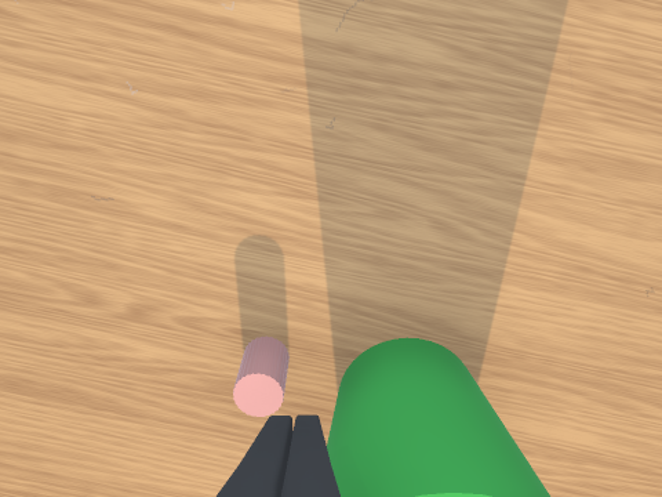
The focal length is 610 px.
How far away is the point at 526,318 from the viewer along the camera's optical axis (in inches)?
9.57

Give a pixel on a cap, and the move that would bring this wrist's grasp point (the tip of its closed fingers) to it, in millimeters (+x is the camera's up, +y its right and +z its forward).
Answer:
(262, 377), offset (1, -15, 54)

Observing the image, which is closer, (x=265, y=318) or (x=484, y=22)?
(x=484, y=22)

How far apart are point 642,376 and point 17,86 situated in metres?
0.26

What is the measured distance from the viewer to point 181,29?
0.21 metres

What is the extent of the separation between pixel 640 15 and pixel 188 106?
156mm

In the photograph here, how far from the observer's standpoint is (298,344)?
0.814 feet

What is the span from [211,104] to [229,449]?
14.7cm

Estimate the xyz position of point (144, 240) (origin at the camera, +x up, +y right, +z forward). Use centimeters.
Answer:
(0.3, -7.2, 23.3)

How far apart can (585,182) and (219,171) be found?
0.13m

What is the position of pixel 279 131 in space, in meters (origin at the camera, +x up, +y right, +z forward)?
(0.042, -0.019, 0.219)

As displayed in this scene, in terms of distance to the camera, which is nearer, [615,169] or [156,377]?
[615,169]

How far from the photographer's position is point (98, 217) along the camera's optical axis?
230 mm

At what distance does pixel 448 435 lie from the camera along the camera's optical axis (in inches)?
6.85

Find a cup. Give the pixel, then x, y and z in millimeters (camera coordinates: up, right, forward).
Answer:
(421, 430), at (-52, 26, 177)

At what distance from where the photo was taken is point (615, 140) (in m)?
0.22

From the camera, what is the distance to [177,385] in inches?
10.05

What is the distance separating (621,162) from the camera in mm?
222
